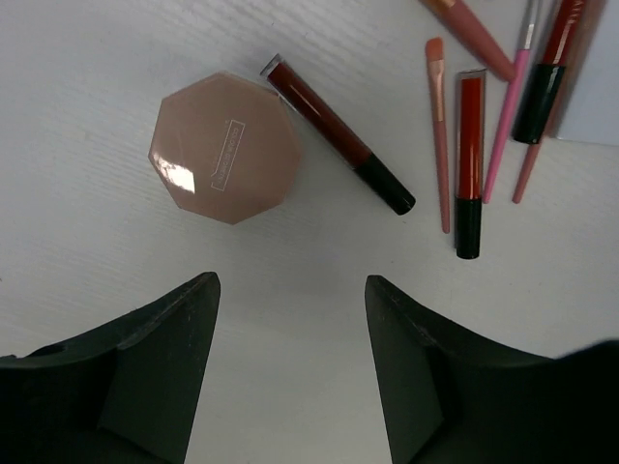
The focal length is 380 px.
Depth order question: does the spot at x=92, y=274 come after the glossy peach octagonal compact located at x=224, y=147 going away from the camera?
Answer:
Yep
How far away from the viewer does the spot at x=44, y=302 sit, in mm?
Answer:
218 mm
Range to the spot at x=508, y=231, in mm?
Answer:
228 mm
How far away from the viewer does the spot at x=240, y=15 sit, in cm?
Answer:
16.7 cm
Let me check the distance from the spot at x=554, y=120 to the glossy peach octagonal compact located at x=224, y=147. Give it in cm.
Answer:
17.0 cm
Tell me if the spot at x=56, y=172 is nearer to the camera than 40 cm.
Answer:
Yep
